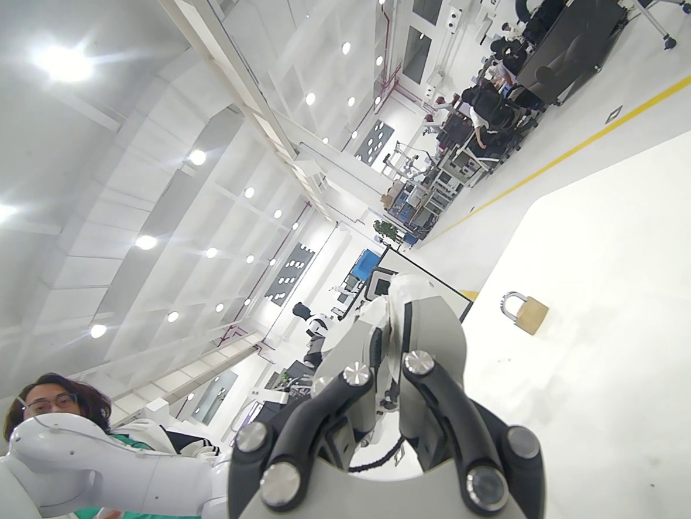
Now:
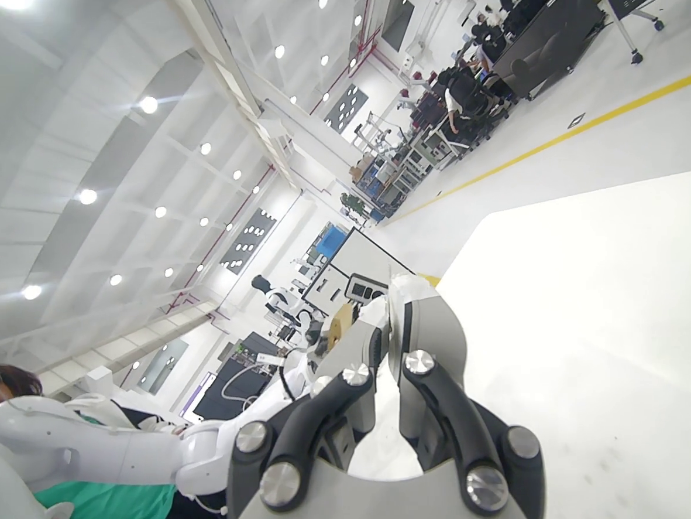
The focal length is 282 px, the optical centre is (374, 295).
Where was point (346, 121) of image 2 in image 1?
[374, 154]
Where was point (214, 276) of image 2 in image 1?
[260, 309]
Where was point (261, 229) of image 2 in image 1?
[301, 262]
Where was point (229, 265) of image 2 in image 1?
[273, 298]
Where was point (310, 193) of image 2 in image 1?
[345, 224]
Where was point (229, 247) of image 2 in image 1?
[272, 281]
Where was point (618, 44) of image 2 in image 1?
[647, 34]
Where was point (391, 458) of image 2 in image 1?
hidden
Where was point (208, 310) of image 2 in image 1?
[255, 342]
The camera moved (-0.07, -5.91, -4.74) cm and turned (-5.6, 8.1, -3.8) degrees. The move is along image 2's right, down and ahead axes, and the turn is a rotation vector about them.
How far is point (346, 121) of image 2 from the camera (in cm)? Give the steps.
In image 1: (374, 154)
Lens distortion: small
With the camera's turn undone = (374, 154) rotated by (5.6, -8.1, 3.8) degrees = (344, 115)
Disparity in y = 115 - 121 = -6 px, too small to triangulate
Depth ~ 607.1 cm
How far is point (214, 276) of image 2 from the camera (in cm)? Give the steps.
In image 1: (260, 309)
Lens distortion: small
With the camera's turn undone = (260, 309) rotated by (5.6, -8.1, 3.8) degrees = (210, 272)
Disparity in x = 210 - 214 = -4 px, too small to triangulate
Depth ~ 608.2 cm
